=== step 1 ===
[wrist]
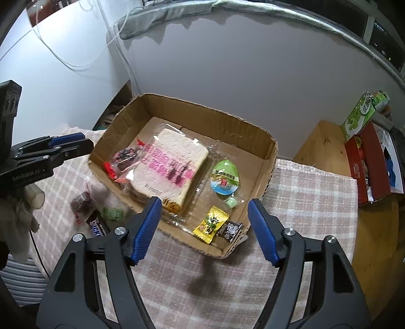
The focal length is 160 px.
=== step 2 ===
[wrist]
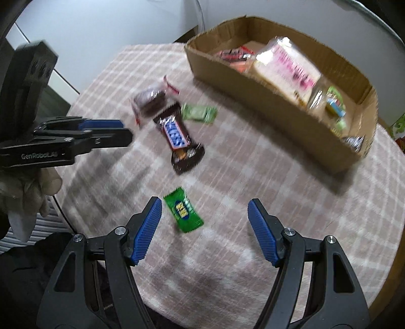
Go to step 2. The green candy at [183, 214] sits 6 inches from the camera.
